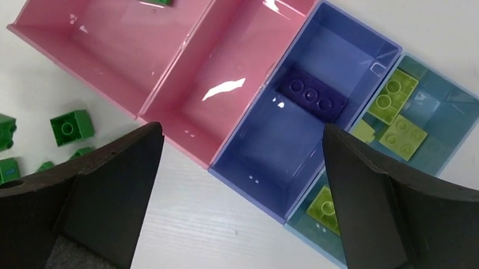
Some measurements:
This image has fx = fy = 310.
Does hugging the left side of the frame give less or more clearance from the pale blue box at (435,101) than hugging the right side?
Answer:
more
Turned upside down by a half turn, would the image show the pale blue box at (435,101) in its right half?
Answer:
no
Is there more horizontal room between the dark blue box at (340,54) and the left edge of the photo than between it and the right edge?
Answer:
yes
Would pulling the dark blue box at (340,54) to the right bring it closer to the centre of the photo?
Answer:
no
